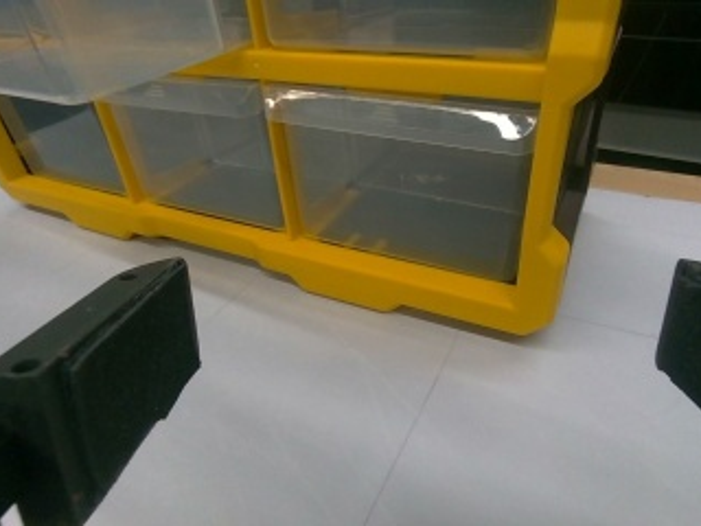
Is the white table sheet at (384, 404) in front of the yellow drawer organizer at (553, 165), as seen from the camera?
nope
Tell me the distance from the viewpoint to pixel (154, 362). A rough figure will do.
8 cm
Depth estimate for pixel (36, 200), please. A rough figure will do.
35 cm
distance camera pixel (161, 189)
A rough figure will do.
30 cm
